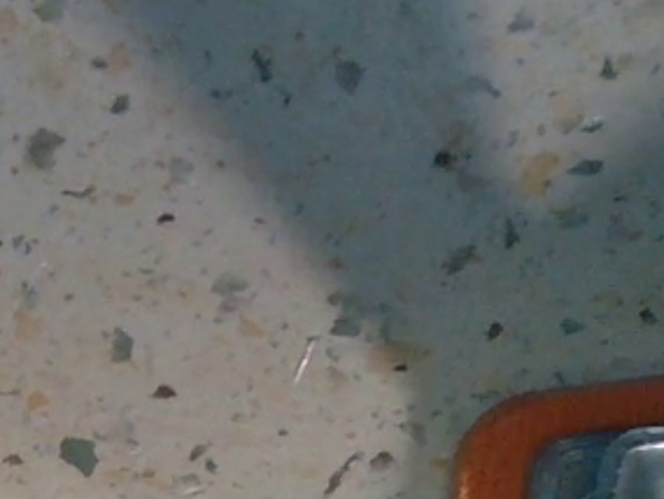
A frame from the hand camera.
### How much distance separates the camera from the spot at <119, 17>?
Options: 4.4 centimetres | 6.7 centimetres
6.7 centimetres

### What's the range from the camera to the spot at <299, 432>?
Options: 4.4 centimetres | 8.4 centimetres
8.4 centimetres

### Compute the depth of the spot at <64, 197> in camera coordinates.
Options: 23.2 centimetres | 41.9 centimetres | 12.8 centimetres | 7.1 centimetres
7.1 centimetres

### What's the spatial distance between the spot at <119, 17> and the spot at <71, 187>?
1.4 centimetres.

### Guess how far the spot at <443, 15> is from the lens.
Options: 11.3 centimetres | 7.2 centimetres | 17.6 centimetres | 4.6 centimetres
7.2 centimetres

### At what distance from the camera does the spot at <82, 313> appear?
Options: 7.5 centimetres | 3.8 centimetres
7.5 centimetres

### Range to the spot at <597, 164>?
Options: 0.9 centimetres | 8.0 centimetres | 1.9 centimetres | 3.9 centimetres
8.0 centimetres

